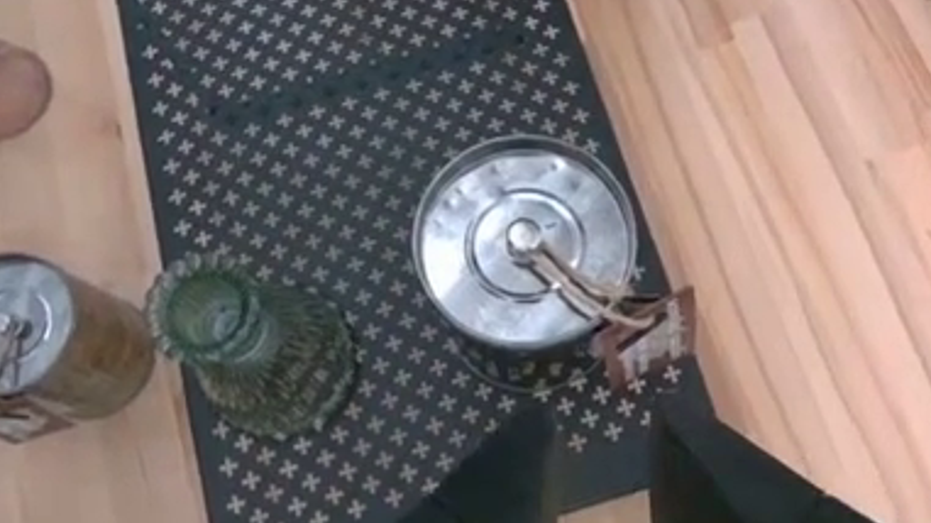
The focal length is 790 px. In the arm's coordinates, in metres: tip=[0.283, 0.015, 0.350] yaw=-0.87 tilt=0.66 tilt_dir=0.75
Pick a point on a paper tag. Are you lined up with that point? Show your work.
Paper tag: at (638, 350)
Going straight down, the gripper lands at: (575, 500)
Error right in the picture ≈ 0.022 m
Error up in the picture ≈ 0.047 m
Picture right, in the arm's axes = (cos(yaw), sin(yaw)) = (cos(-0.87), sin(-0.87)) = (0.645, -0.764)
Picture up, in the arm's axes = (-sin(yaw), cos(yaw)) = (0.764, 0.645)
Move = error right * picture right + error up * picture up = 0.022 * (0.645, -0.764) + 0.047 * (0.764, 0.645) = (0.050, 0.014) m
New position = tip + move = (0.283, 0.015) + (0.050, 0.014) = (0.333, 0.029) m
Distance to move = sqrt(0.050^2 + 0.014^2) = 0.052 m
Lined up (within 0.02 m)? 0.052 >= 0.02, so no
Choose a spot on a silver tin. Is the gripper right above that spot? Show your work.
Silver tin: at (524, 186)
Going straight down, the gripper lands at: (575, 500)
Error right in the picture ≈ -0.019 m
Error up in the picture ≈ 0.102 m
Picture right, in the arm's axes = (cos(yaw), sin(yaw)) = (cos(-0.87), sin(-0.87)) = (0.645, -0.764)
Picture up, in the arm's axes = (-sin(yaw), cos(yaw)) = (0.764, 0.645)
Move = error right * picture right + error up * picture up = -0.019 * (0.645, -0.764) + 0.102 * (0.764, 0.645) = (0.066, 0.080) m
New position = tip + move = (0.283, 0.015) + (0.066, 0.080) = (0.349, 0.095) m
Distance to move = sqrt(0.066^2 + 0.080^2) = 0.104 m
Lined up (within 0.02 m)? 0.104 >= 0.02, so no
